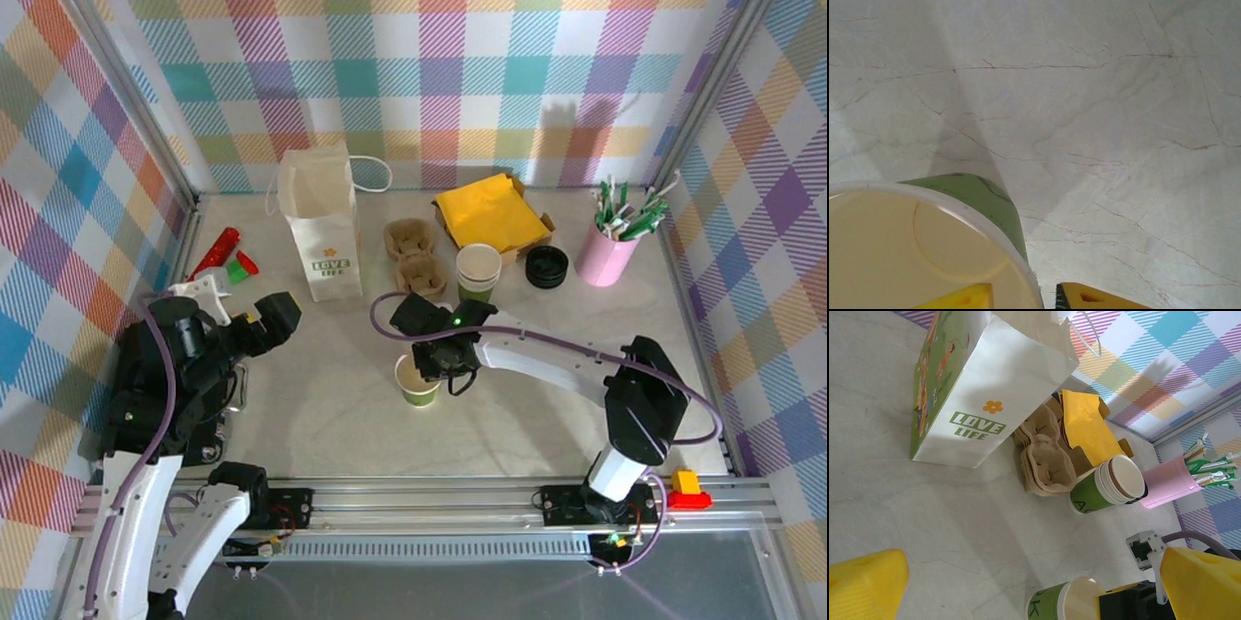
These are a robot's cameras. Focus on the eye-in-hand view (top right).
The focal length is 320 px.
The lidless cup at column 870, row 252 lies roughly eight centimetres from the fingertips.
